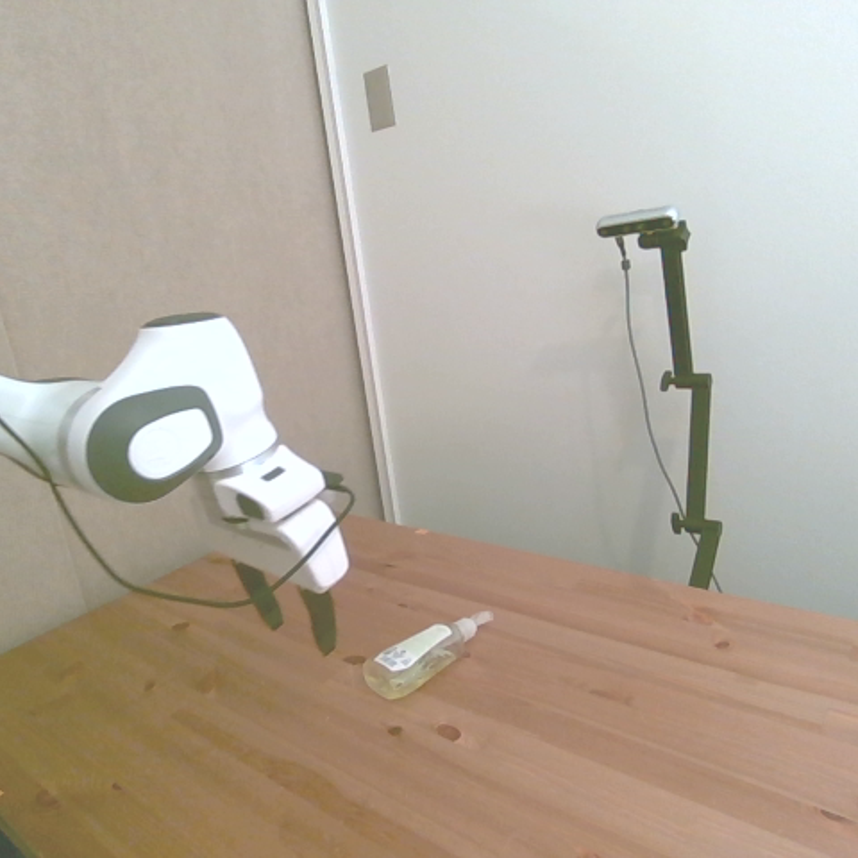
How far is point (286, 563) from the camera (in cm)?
64.7
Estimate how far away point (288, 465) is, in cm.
63.5
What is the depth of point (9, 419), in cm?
57.7
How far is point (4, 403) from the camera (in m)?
0.572
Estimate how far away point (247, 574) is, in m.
0.736
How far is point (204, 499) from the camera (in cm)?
64.1
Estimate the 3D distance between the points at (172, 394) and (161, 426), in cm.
2.9
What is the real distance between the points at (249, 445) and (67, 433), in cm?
14.5
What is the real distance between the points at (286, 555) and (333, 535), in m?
0.050
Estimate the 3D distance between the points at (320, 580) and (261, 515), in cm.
7.7
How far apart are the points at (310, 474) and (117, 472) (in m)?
0.162
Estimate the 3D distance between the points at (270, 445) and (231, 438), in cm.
4.2
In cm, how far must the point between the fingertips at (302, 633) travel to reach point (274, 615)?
4.2
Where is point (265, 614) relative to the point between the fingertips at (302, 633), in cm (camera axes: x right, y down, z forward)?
-4.2, -1.7, 1.4
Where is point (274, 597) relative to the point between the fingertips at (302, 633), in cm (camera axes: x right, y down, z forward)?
-3.4, -3.3, 1.9
